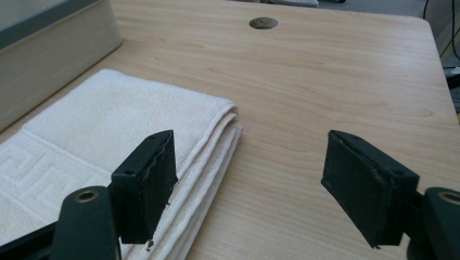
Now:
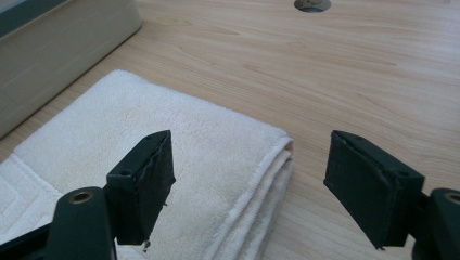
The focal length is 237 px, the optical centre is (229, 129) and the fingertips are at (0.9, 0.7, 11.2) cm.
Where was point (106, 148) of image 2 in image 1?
[99, 119]
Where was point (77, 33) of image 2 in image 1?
[68, 46]
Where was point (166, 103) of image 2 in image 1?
[144, 87]
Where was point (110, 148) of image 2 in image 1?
[102, 119]
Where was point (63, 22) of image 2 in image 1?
[57, 37]
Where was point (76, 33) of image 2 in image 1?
[67, 46]
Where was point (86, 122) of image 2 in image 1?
[81, 103]
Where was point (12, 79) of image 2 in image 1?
[12, 82]
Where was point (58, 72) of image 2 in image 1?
[50, 77]
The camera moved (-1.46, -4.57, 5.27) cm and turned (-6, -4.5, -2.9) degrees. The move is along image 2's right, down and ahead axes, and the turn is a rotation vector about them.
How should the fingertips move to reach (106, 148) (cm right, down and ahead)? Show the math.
In image 1: (99, 119)
Lens distortion: small
Corrected for the turn = (99, 119) rotated by (6, 4.5, 2.9) degrees = (122, 89)
Shift in y = 89 - 148 = -59 px
Pixels from centre = 89 - 129 = -40 px
Depth = (focal length × move down - pixels from centre × move ahead) / shift = (237 × (-4.57) - (-40) × 5.27) / (-59) = (-1083.09 - (-210.8)) / (-59) = -872.29 / (-59) = 14.8 cm
Right of the camera = (x - centre x) × depth / focal length = (106 - 229) × 14.8 / 237 = -7.7 cm
Down from the camera = (y - centre y) × depth / focal length = (148 - 129) × 14.8 / 237 = 1.2 cm
Offset = (right, down, depth) - fingertips = (-7.7, 1.2, 14.8) - (0.9, 0.7, 11.2) = (-8.6, 0.5, 3.6) cm
If I closed now, would that point be between the fingertips? no
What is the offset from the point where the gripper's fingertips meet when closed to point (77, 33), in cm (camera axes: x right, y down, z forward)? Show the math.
In image 1: (68, 46)
Lens distortion: small
Corrected for the turn = (68, 46) rotated by (6, 4.5, 2.9) degrees = (92, 14)
Shift in y = 14 - 33 = -19 px
Pixels from centre = 14 - 129 = -115 px
Depth = (focal length × move down - pixels from centre × move ahead) / shift = (237 × (-4.57) - (-115) × 5.27) / (-19) = (-1083.09 - (-606.05)) / (-19) = -477.04 / (-19) = 25.1 cm
Right of the camera ≈ -16.3 cm
Down from the camera ≈ -10.4 cm
Offset = (right, down, depth) - fingertips = (-16.3, -10.4, 25.1) - (0.9, 0.7, 11.2) = (-17.2, -11.1, 13.9) cm
If I closed now, would that point be between the fingertips? no
